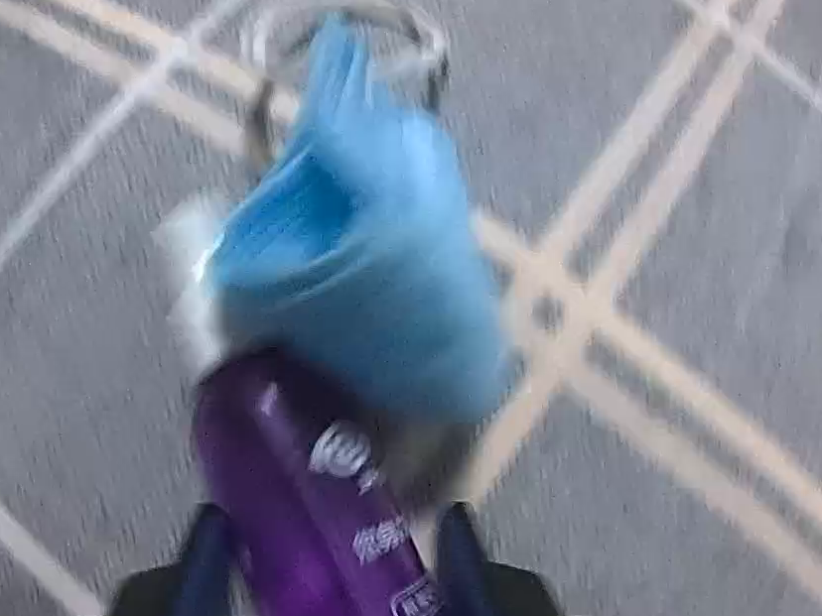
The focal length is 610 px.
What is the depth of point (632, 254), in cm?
13.1
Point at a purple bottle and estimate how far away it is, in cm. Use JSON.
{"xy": [338, 578], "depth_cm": 10.0}
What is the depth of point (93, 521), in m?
0.129
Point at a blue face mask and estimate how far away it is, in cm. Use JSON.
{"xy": [348, 261], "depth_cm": 9.2}
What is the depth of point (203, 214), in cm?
13.9
